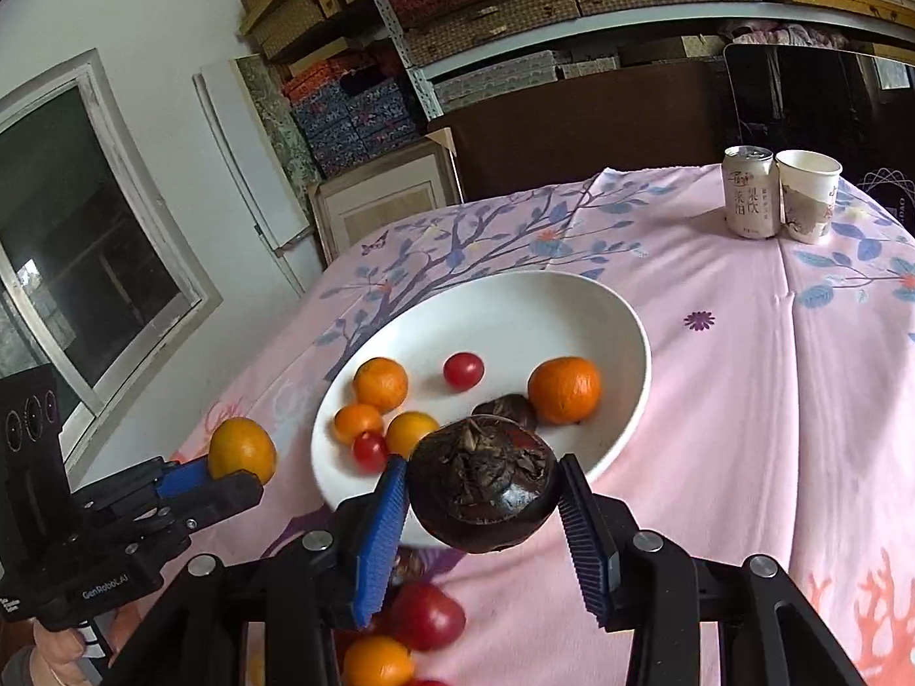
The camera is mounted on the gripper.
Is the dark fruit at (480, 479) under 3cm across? no
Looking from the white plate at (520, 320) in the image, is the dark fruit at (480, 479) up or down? down
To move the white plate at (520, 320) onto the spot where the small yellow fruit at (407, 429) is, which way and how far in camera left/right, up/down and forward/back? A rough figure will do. left 8cm, down 8cm, back 10cm
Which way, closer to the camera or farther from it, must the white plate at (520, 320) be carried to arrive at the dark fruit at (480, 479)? closer
